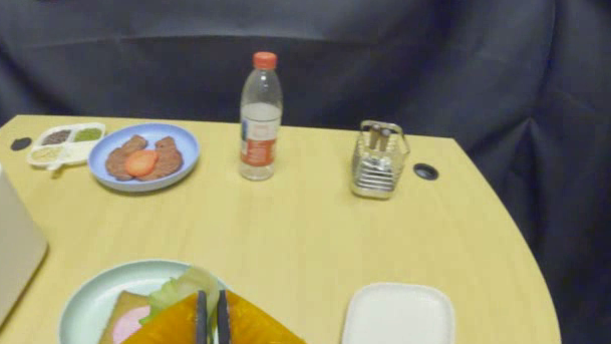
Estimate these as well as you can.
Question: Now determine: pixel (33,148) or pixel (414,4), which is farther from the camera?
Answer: pixel (414,4)

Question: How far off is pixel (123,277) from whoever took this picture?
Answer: 308 mm

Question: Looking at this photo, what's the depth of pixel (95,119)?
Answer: 638 mm

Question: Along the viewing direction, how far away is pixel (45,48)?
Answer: 585 mm

